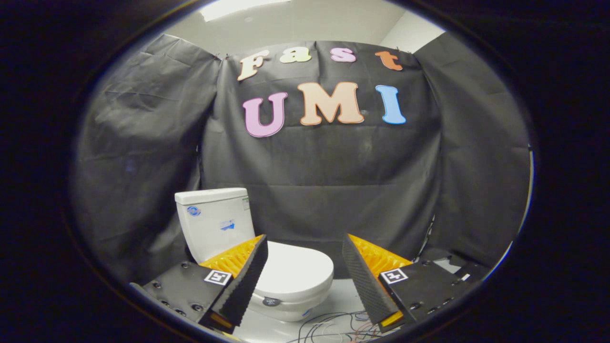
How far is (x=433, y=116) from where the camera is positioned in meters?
0.698

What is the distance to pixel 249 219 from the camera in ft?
2.260

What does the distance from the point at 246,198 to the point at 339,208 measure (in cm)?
48.3

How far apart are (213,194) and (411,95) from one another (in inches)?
49.33

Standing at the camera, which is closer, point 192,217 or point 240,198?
point 192,217

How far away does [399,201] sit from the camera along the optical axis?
2.548ft

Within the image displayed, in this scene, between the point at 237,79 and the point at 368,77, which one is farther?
the point at 237,79

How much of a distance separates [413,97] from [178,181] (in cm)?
155.9

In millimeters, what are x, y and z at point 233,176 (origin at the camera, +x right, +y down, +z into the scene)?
(-454, -13, 869)

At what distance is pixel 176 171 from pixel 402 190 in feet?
4.268

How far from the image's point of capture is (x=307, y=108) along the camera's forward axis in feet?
2.531

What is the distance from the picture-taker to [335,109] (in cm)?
75.5

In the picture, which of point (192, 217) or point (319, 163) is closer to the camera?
point (192, 217)

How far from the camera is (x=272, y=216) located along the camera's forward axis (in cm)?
85.1

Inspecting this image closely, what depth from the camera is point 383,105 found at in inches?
28.96

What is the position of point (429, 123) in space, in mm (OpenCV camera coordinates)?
(761, -394, 711)

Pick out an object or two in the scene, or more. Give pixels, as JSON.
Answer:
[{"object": "floor", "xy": [333, 297]}, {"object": "white ceiling", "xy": [295, 21]}, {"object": "white toilet", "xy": [291, 268]}]

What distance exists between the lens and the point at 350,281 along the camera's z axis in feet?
2.322
